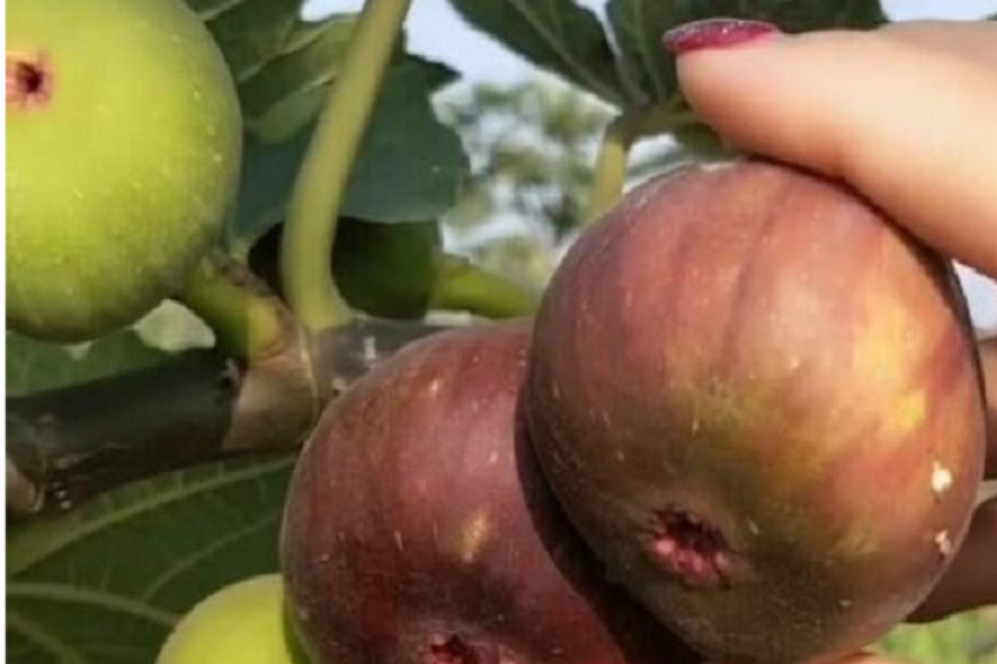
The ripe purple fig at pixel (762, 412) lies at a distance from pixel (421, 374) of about 0.048 m.
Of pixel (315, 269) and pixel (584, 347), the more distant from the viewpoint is pixel (315, 269).
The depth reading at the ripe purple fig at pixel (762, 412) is 0.377 m.
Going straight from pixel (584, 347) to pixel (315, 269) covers 0.075 m.
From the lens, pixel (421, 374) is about 0.410 m away.
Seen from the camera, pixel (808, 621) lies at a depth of 0.393 m.
